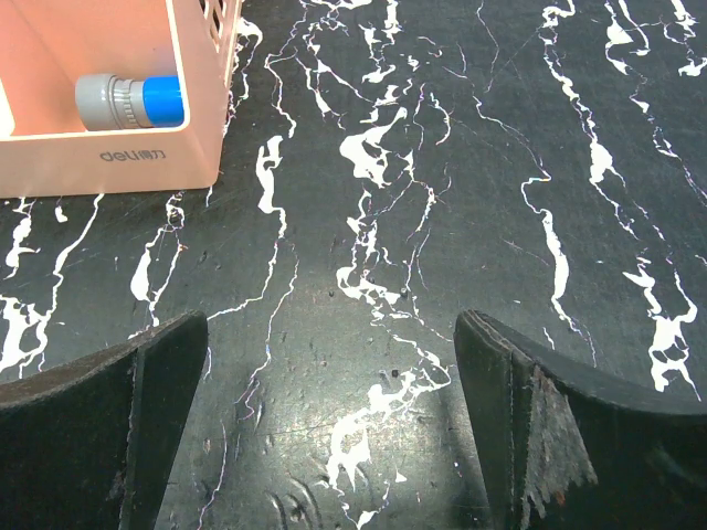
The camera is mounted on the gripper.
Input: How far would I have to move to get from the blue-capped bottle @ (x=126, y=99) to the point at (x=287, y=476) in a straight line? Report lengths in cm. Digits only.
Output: 20.0
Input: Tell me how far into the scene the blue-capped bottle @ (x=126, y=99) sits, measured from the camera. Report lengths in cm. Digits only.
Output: 22.3
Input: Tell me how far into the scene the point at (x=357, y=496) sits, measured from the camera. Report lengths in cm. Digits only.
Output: 16.3
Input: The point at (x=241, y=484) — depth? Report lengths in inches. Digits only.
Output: 6.5
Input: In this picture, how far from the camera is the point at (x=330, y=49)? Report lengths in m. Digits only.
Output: 0.278
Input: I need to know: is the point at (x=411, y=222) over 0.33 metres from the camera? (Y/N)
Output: N
